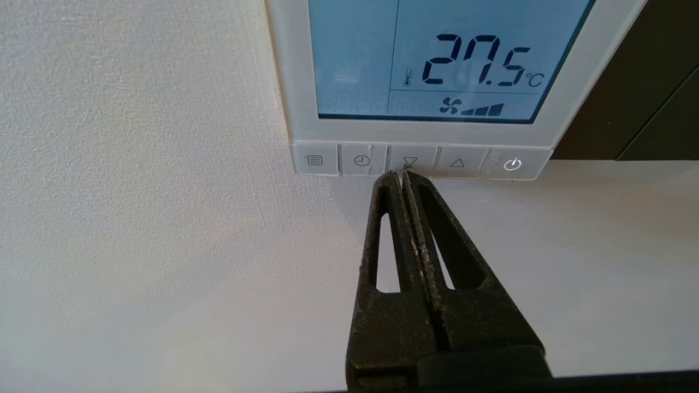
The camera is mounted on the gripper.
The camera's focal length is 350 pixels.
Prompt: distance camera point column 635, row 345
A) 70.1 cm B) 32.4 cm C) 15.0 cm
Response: B

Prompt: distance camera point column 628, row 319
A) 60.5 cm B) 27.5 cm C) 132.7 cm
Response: B

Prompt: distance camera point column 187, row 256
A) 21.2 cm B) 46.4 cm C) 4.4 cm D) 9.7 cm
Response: A

